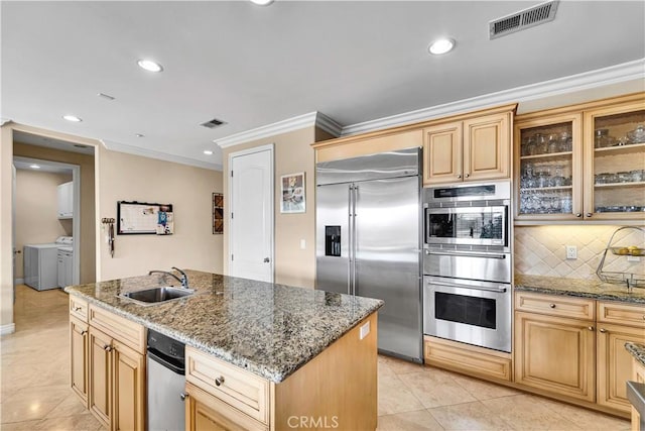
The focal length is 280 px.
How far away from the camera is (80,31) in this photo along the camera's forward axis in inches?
69.6

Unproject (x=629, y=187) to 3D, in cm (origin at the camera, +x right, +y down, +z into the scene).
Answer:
(238, -22, 215)

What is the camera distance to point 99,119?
331 centimetres

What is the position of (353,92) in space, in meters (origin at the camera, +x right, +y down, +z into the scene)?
(0.29, -1.17, 2.63)

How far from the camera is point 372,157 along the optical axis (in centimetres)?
283

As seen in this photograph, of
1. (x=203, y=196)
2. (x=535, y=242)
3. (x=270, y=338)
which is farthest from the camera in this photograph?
(x=203, y=196)

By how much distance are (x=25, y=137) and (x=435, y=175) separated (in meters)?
5.77

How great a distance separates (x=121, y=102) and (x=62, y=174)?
17.7 feet

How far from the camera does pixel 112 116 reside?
322 centimetres

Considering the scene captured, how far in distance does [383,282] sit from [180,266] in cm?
405

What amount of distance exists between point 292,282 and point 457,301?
5.96 ft

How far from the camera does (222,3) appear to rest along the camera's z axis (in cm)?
155

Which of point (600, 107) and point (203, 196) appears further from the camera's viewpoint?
point (203, 196)

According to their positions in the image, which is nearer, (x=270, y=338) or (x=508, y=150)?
(x=270, y=338)

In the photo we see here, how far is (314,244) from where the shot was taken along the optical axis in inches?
127

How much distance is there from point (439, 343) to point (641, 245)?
5.76 feet

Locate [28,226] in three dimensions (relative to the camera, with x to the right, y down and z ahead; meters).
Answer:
(-6.43, 0.24, 6.07)

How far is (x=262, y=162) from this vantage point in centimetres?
368

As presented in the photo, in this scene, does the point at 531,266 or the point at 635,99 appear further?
the point at 531,266

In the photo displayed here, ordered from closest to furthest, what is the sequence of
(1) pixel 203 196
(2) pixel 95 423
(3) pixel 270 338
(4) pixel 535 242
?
1. (3) pixel 270 338
2. (2) pixel 95 423
3. (4) pixel 535 242
4. (1) pixel 203 196

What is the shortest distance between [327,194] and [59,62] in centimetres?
246

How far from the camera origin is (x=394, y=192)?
106 inches

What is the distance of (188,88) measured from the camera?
99.3 inches
